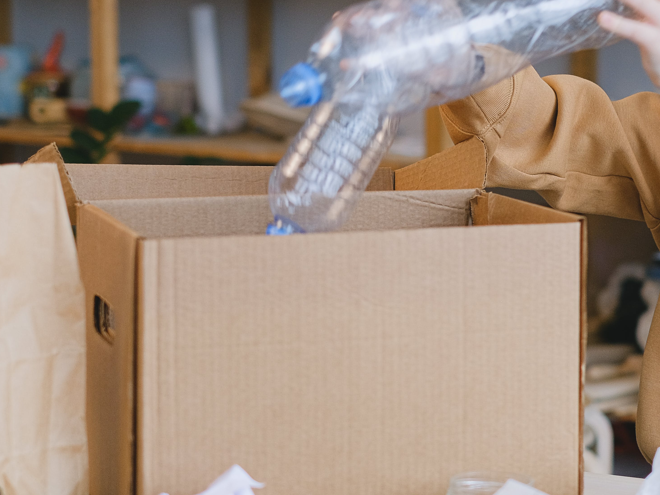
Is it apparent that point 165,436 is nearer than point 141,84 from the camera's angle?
Yes

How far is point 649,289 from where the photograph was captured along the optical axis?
7.94 ft

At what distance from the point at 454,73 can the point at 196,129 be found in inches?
84.2

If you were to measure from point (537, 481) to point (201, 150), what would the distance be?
2.11m

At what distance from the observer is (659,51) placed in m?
0.82

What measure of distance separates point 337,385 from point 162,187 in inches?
14.4

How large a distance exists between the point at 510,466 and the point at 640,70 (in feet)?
6.92

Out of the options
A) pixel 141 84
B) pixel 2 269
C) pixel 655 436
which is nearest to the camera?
pixel 2 269

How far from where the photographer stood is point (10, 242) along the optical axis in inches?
29.4

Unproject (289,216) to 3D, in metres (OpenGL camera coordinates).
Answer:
(-0.03, 0.02, -0.90)

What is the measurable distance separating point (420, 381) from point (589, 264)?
198 cm

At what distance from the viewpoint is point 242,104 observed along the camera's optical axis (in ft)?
9.75

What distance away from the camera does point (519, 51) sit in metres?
1.00

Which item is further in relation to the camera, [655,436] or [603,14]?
[655,436]

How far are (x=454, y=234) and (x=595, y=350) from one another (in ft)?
5.88

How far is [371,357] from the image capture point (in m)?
0.77

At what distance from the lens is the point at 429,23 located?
92 cm

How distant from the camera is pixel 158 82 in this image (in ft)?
10.3

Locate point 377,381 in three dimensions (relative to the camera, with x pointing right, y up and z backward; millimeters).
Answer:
(31, -85, -774)

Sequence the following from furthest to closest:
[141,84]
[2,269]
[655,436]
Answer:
[141,84]
[655,436]
[2,269]

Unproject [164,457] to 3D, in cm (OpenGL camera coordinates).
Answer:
(-10, -13, -76)

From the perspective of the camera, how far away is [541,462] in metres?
0.81

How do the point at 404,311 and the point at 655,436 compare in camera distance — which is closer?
the point at 404,311
